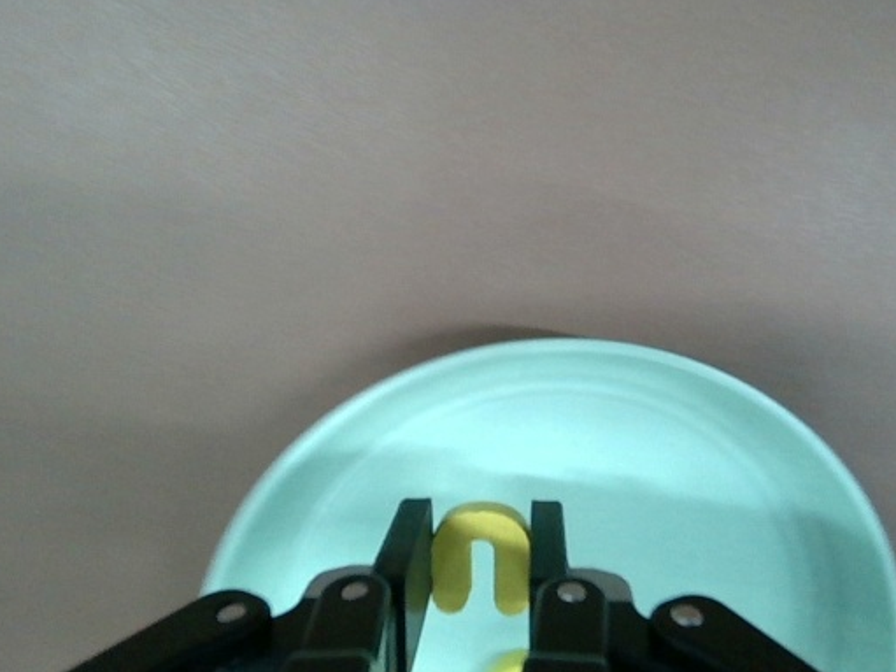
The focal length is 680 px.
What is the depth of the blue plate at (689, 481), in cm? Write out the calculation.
Actual span ≈ 16.3 cm
Edge pixels: (288, 450), (890, 550)
Apparent span = √((890 − 288)² + (550 − 450)²) = 610 px
Distance from the camera = focal length × actual span ÷ apparent span = 680 × 16.3 ÷ 610 = 18.2 cm
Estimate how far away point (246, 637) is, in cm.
10.5
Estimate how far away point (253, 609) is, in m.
0.111
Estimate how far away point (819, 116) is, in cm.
19.6
